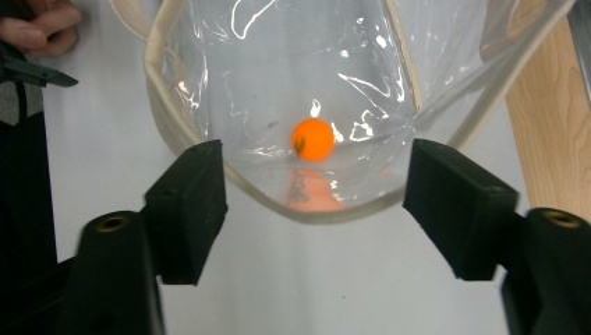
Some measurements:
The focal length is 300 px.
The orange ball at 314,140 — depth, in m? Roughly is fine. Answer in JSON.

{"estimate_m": 0.30}

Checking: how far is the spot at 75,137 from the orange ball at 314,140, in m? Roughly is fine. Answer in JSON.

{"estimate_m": 0.26}

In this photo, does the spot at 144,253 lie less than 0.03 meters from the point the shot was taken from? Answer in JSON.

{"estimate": false}

